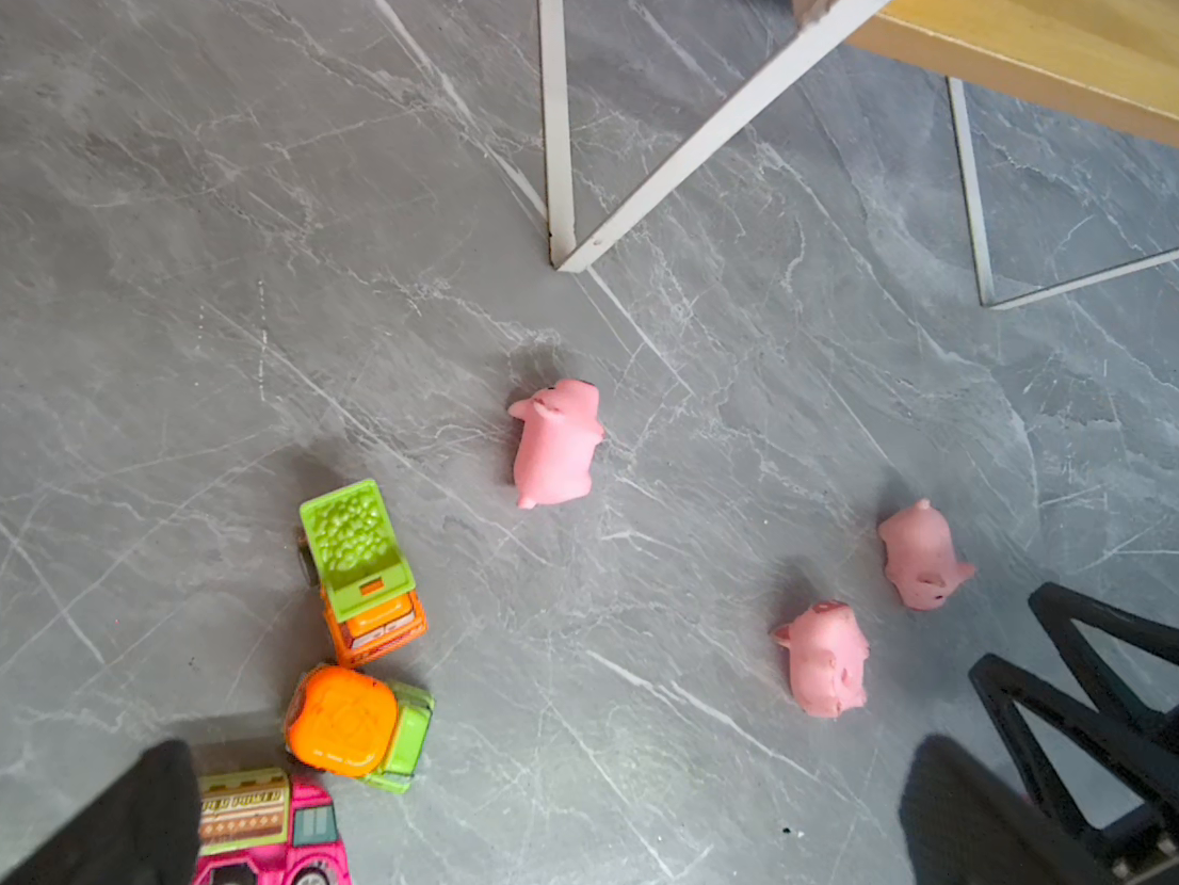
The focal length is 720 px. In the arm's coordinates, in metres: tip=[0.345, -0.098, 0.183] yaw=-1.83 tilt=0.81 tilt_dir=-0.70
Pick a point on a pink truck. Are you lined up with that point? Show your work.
Pink truck: pixel (273, 851)
Where the gripper would land if lowered straight down: (355, 662)
Error right in the image: about -0.020 m
Error up in the image: about -0.047 m
Image right, in the arm's axes = (cos(yaw), sin(yaw)) = (cos(-1.83), sin(-1.83)) = (-0.256, -0.967)
Image up, in the arm's axes = (-sin(yaw), cos(yaw)) = (0.967, -0.256)
Move = error right * image right + error up * image up = -0.020 * (-0.256, -0.967) + (-0.047) * (0.967, -0.256) = (-0.040, 0.031) m
New position = tip + move = (0.345, -0.098) + (-0.040, 0.031) = (0.305, -0.067) m
Distance to move = sqrt((-0.040)^2 + 0.031^2) = 0.051 m
Lined up (within 0.02 m)? 0.051 >= 0.02, so no
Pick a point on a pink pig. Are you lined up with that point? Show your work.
Pink pig: pixel (564, 433)
Where the gripper would land if lowered straight down: (355, 662)
Error right in the image: about 0.069 m
Error up in the image: about 0.070 m
Image right, in the arm's axes = (cos(yaw), sin(yaw)) = (cos(-1.83), sin(-1.83)) = (-0.256, -0.967)
Image up, in the arm's axes = (-sin(yaw), cos(yaw)) = (0.967, -0.256)
Move = error right * image right + error up * image up = 0.069 * (-0.256, -0.967) + 0.070 * (0.967, -0.256) = (0.050, -0.085) m
New position = tip + move = (0.345, -0.098) + (0.050, -0.085) = (0.395, -0.183) m
Distance to move = sqrt(0.050^2 + (-0.085)^2) = 0.099 m
Lined up (within 0.02 m)? 0.099 >= 0.02, so no
